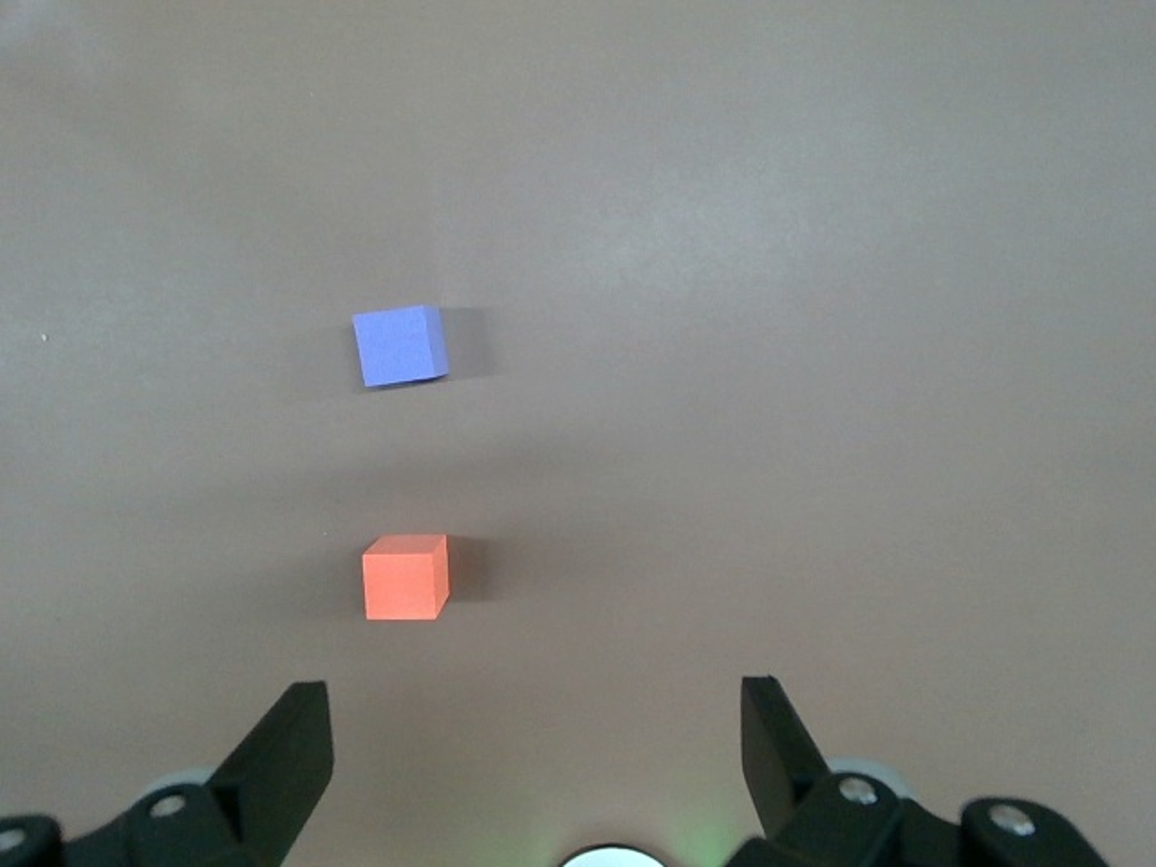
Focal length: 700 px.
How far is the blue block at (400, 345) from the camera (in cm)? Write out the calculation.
True size ≈ 6.0 cm
Edges: (395, 310), (406, 381)
Apparent size = sqrt((406 - 395)^2 + (381 - 310)^2) = 72 px
Distance = focal length * true size / apparent size = 700 * 6.0 / 72 = 58.3 cm
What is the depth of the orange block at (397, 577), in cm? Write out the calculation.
True size ≈ 7.2 cm
Edges: (363, 577), (447, 577)
Apparent size = 447 - 363 = 84 px
Distance = focal length * true size / apparent size = 700 * 7.2 / 84 = 60.0 cm
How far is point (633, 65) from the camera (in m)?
0.593
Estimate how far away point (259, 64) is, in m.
0.599
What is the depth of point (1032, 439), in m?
0.639
